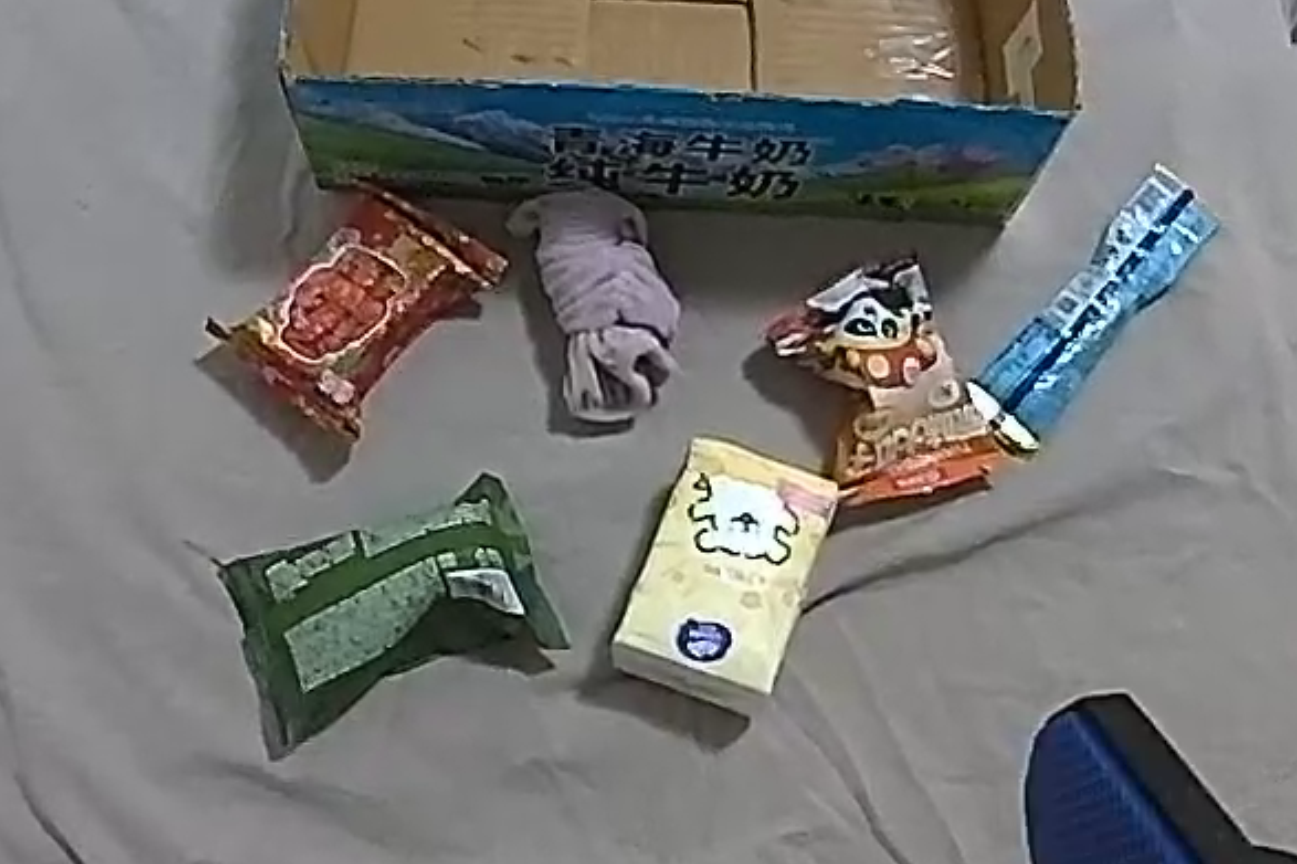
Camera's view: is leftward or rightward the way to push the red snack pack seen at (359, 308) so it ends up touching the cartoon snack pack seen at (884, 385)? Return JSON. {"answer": "rightward"}
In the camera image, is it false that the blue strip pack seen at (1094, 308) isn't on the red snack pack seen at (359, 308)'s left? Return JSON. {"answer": "no"}
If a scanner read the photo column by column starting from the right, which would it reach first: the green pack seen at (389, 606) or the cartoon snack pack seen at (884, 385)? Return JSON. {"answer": "the cartoon snack pack"}
